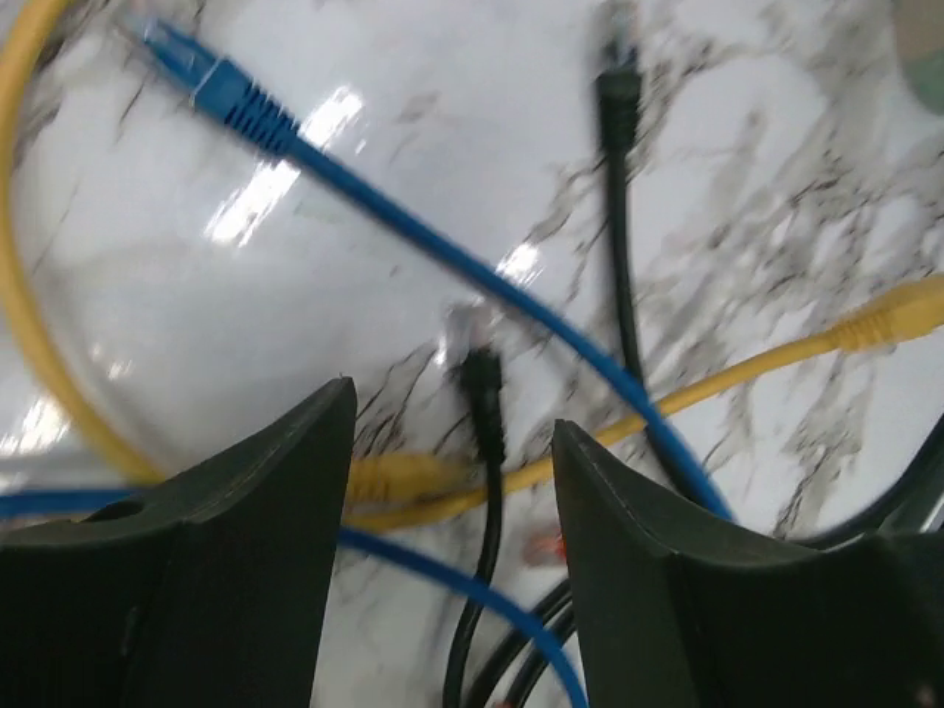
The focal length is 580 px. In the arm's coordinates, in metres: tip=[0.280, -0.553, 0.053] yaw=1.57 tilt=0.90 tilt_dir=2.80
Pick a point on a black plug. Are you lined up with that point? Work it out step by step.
Black plug: pixel (480, 376)
Going straight down, the gripper lands at: (427, 423)
Gap right in the picture ~ 0.013 m
Gap up in the picture ~ 0.013 m
Picture right, in the arm's axes = (cos(yaw), sin(yaw)) = (cos(1.57), sin(1.57)) = (0.001, 1.000)
Picture up, in the arm's axes = (-sin(yaw), cos(yaw)) = (-1.000, 0.001)
Move = gap right * picture right + gap up * picture up = 0.013 * (0.001, 1.000) + 0.013 * (-1.000, 0.001) = (-0.013, 0.013) m
Target = tip + move = (0.280, -0.553) + (-0.013, 0.013) = (0.267, -0.540) m
Length of the move = sqrt((-0.013)**2 + 0.013**2) = 0.018 m
Lined up (within 0.02 m)? 0.018 < 0.02, so yes
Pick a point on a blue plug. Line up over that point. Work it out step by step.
Blue plug: pixel (208, 83)
Going straight down, the gripper lands at: (427, 423)
Gap right in the picture ~ -0.056 m
Gap up in the picture ~ 0.082 m
Picture right, in the arm's axes = (cos(yaw), sin(yaw)) = (cos(1.57), sin(1.57)) = (0.001, 1.000)
Picture up, in the arm's axes = (-sin(yaw), cos(yaw)) = (-1.000, 0.001)
Move = gap right * picture right + gap up * picture up = -0.056 * (0.001, 1.000) + 0.082 * (-1.000, 0.001) = (-0.082, -0.056) m
Target = tip + move = (0.280, -0.553) + (-0.082, -0.056) = (0.198, -0.609) m
Length of the move = sqrt((-0.082)**2 + (-0.056)**2) = 0.099 m
Lined up to begin with (within 0.02 m)? 0.099 >= 0.02, so no
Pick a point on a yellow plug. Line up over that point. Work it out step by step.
Yellow plug: pixel (901, 311)
Going straight down, the gripper lands at: (427, 423)
Gap right in the picture ~ 0.190 m
Gap up in the picture ~ 0.033 m
Picture right, in the arm's axes = (cos(yaw), sin(yaw)) = (cos(1.57), sin(1.57)) = (0.001, 1.000)
Picture up, in the arm's axes = (-sin(yaw), cos(yaw)) = (-1.000, 0.001)
Move = gap right * picture right + gap up * picture up = 0.190 * (0.001, 1.000) + 0.033 * (-1.000, 0.001) = (-0.033, 0.190) m
Target = tip + move = (0.280, -0.553) + (-0.033, 0.190) = (0.247, -0.363) m
Length of the move = sqrt((-0.033)**2 + 0.190**2) = 0.193 m
Lined up to begin with (within 0.02 m)? 0.193 >= 0.02, so no
